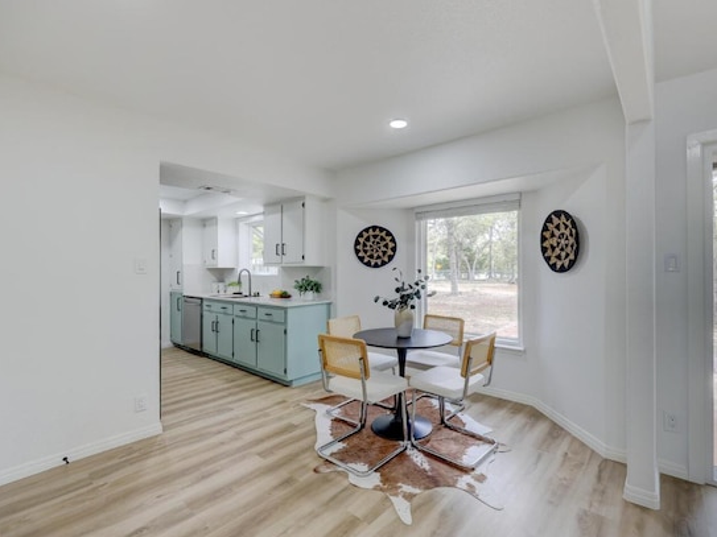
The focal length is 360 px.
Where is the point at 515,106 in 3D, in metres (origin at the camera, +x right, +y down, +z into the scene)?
(1.19, -1.22, 2.66)

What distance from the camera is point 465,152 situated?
3305 mm

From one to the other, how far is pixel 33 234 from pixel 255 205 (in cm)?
293

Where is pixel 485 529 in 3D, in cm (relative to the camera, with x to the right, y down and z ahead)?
(64, 131, 177)

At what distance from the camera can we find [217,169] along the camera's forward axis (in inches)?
135

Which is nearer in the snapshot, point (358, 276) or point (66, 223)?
point (66, 223)

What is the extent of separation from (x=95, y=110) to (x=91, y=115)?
53mm

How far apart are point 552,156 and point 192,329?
530 cm

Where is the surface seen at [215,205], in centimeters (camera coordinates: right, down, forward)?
(-212, -95, 558)

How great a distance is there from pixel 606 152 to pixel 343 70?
1900mm

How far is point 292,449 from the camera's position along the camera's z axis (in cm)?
265

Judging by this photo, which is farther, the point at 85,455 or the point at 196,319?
the point at 196,319

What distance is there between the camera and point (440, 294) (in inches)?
170

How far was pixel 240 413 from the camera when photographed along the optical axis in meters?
3.34

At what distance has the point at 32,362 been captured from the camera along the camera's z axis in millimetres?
2497

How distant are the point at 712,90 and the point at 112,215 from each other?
161 inches

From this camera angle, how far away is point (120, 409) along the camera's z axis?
9.31ft

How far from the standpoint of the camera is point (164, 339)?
20.7 feet

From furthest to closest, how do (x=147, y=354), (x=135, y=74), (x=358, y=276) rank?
1. (x=358, y=276)
2. (x=147, y=354)
3. (x=135, y=74)

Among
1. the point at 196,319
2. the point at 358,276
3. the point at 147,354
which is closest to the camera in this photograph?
the point at 147,354

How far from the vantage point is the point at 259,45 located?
6.71 feet

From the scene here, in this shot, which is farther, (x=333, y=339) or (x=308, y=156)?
(x=308, y=156)

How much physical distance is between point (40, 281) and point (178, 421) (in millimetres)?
1513
